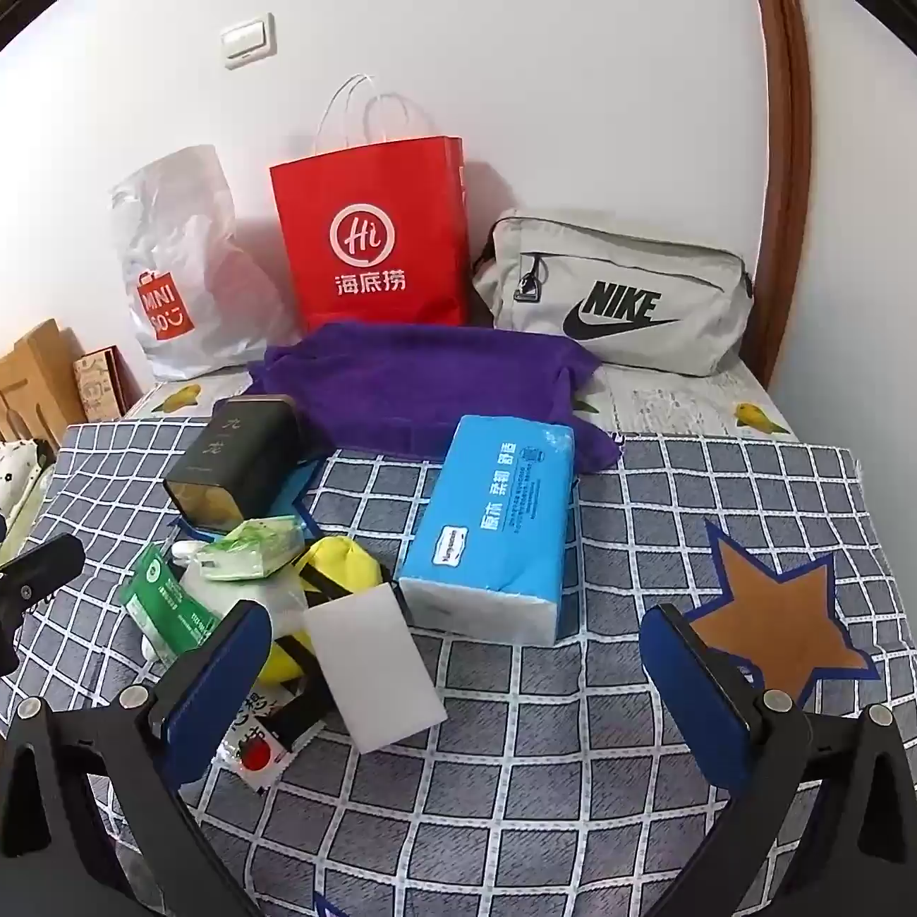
### Would light from a torch held at the blue tissue pack have to travel left or right across the picture to reach the grey Nike pouch?
Right

### Pushing it away from the image centre, which direction does the grey Nike pouch go: right or left?
Right

### In a NumPy image array indexed as img[row, col] with row 0 at the top, is the row index of the grey Nike pouch larger than that of the white sponge block at x=366, y=651?
No

